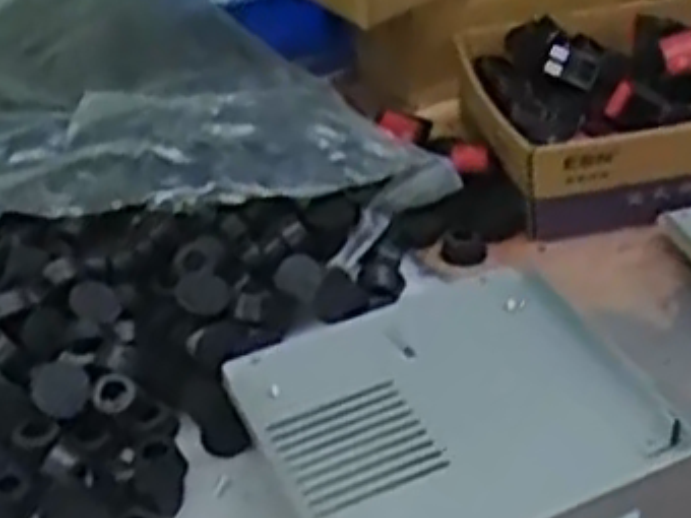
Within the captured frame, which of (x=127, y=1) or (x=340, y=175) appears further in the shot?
(x=127, y=1)

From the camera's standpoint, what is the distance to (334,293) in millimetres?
627

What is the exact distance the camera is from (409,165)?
0.665m

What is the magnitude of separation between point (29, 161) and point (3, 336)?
10.3cm

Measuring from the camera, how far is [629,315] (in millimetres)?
631

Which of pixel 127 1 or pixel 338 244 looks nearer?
pixel 338 244

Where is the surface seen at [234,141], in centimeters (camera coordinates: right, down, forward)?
(-5.6, -6.0, 65.8)

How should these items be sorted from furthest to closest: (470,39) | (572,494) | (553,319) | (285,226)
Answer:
(470,39) → (285,226) → (553,319) → (572,494)

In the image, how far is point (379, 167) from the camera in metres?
0.663

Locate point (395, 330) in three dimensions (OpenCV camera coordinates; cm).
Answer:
(2.3, 3.3, 59.9)

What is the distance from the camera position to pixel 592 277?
66.0 centimetres

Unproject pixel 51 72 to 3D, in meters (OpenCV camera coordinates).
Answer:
(-0.168, -0.108, 0.755)

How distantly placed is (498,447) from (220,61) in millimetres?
317

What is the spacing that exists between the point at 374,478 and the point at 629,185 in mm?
233

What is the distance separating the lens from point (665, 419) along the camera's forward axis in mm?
527

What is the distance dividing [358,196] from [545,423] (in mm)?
177

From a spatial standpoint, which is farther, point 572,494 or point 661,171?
point 661,171

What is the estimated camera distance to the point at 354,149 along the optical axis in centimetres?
67.0

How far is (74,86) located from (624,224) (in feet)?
1.030

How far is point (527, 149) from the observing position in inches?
25.36

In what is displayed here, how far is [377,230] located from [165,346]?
128 mm

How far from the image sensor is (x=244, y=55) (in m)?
0.745

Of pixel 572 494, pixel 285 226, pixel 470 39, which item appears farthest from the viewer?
pixel 470 39
